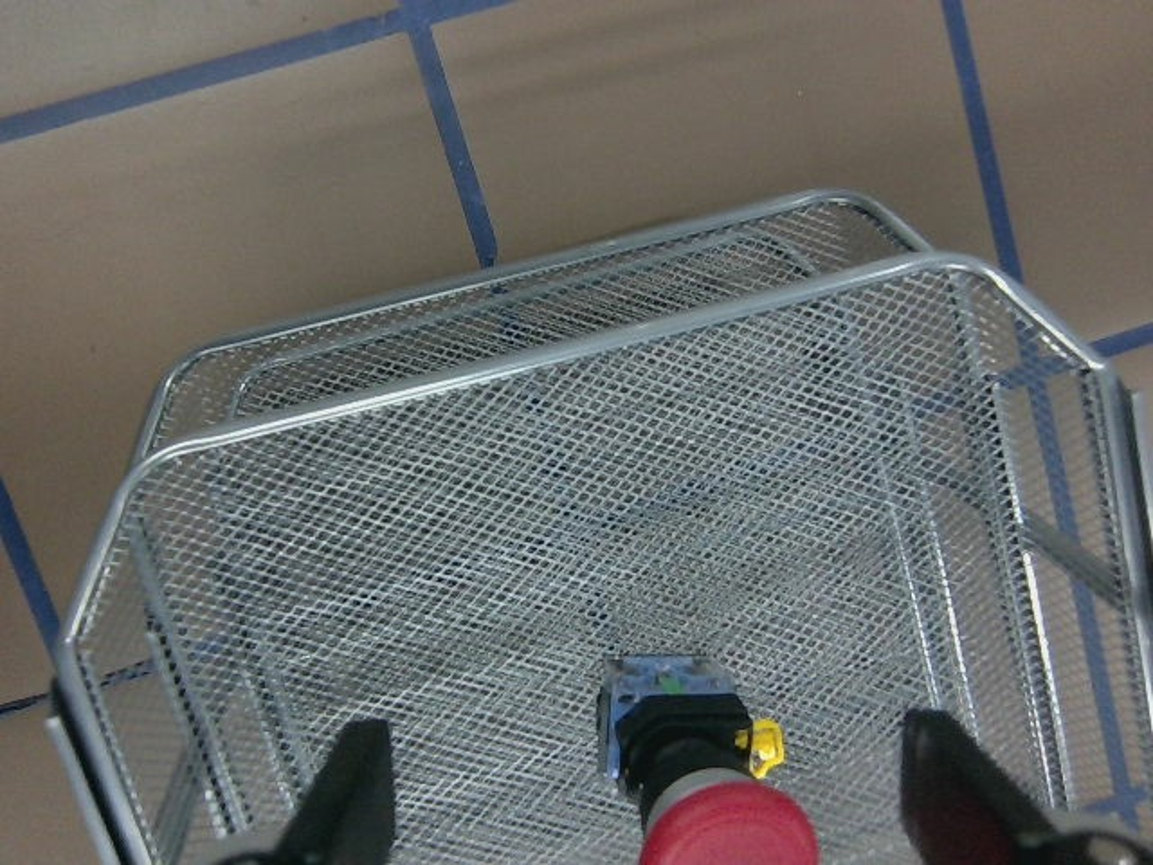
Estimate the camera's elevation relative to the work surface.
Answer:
It's 38 centimeters up.
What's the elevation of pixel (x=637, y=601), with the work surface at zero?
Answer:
It's 8 centimeters up.
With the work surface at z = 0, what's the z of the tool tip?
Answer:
The drop is 23 centimeters.
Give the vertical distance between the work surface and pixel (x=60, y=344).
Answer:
It's 0 centimeters up.
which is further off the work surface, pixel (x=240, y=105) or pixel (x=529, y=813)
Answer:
It's pixel (x=529, y=813).
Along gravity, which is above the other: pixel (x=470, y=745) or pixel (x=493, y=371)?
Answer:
Pixel (x=493, y=371) is higher.
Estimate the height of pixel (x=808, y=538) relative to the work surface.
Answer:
Its height is 7 centimeters.
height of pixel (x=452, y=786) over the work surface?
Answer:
It's 8 centimeters up.
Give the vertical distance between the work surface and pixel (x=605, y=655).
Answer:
It's 8 centimeters up.
